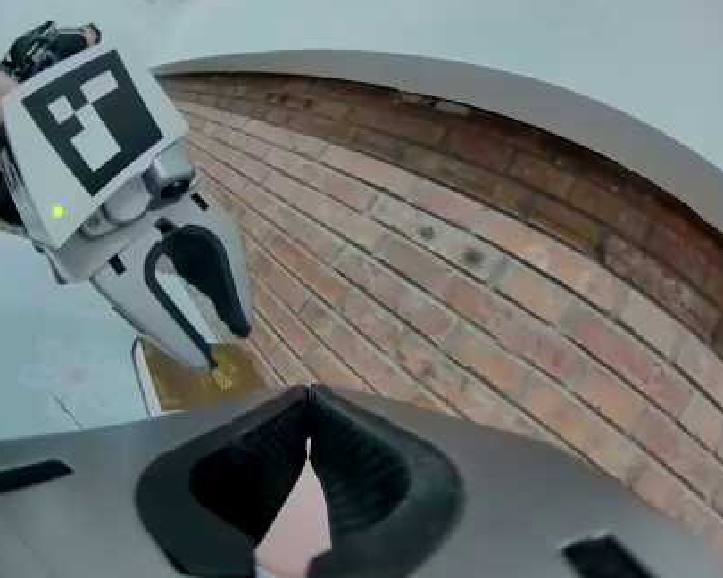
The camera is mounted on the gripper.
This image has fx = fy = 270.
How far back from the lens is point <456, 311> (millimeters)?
461 millimeters
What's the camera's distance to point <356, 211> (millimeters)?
548 millimeters
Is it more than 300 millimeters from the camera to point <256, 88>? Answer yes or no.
yes
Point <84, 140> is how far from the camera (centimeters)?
7 centimeters
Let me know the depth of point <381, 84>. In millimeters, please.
506 millimeters
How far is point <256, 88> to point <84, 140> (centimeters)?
102 centimeters
